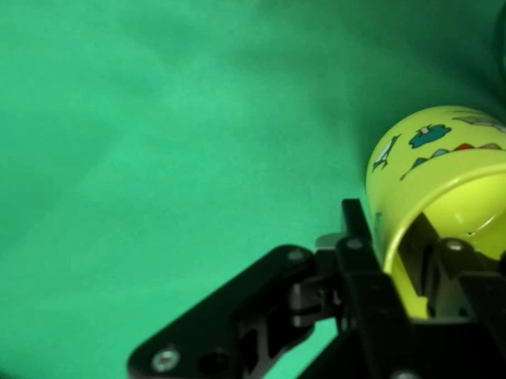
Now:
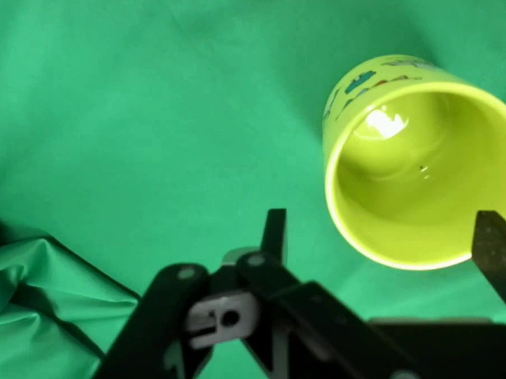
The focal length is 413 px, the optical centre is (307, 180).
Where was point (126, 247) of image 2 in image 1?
out of view
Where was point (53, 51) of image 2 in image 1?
out of view
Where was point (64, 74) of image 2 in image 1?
out of view
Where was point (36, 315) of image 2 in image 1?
out of view
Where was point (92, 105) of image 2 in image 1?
out of view
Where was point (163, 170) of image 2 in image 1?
out of view
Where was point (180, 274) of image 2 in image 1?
on the gripper
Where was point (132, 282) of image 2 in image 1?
out of view
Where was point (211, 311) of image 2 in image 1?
on the gripper
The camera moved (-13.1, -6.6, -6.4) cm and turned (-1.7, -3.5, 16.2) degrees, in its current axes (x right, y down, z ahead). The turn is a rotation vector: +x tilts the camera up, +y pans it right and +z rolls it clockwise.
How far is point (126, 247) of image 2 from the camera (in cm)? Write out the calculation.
Match in image 1: out of view, so can't triangulate
Depth by eye ≈ 29.5 cm
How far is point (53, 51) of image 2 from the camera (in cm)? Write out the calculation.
Match in image 1: out of view, so can't triangulate
Depth by eye ≈ 23.8 cm
